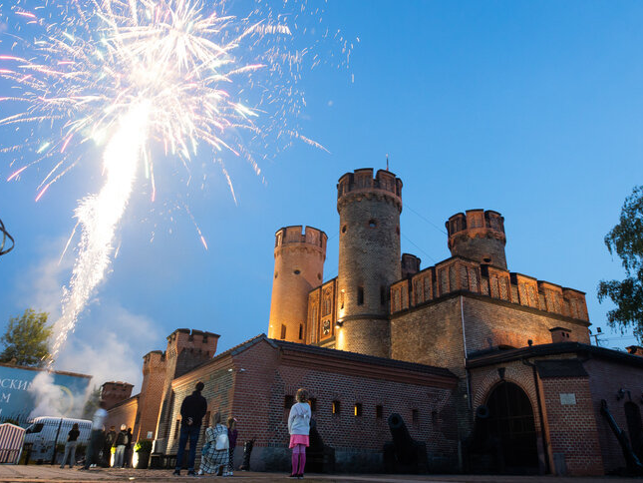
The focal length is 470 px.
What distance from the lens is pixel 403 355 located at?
2373 cm

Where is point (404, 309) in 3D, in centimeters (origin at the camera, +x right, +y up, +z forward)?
(434, -356, 2425)

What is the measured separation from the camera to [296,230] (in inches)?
1460

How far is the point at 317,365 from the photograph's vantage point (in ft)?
56.3

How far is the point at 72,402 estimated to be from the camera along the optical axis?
38595 millimetres

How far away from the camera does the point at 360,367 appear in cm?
1809

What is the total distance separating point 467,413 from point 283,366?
8482 millimetres

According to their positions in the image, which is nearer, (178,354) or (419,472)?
(419,472)

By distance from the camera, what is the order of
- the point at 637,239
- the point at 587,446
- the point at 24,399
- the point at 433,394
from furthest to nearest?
the point at 24,399 > the point at 637,239 > the point at 433,394 > the point at 587,446

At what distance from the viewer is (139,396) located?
30635mm

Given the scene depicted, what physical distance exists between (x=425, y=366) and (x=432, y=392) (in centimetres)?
109

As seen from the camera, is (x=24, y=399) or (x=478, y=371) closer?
(x=478, y=371)

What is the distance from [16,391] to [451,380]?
32.4m

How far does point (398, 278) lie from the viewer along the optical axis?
27.0 metres

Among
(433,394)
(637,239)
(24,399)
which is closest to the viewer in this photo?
(433,394)

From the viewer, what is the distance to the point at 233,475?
411 inches

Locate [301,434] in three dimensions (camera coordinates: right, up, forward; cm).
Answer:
(-36, -361, 884)

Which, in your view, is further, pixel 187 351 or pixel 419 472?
pixel 187 351

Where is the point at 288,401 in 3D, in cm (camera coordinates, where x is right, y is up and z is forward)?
(-111, -551, 1628)

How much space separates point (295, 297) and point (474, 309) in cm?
1582

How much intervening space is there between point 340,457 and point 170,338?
43.4 ft

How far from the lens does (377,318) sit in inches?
994

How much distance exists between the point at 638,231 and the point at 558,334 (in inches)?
288
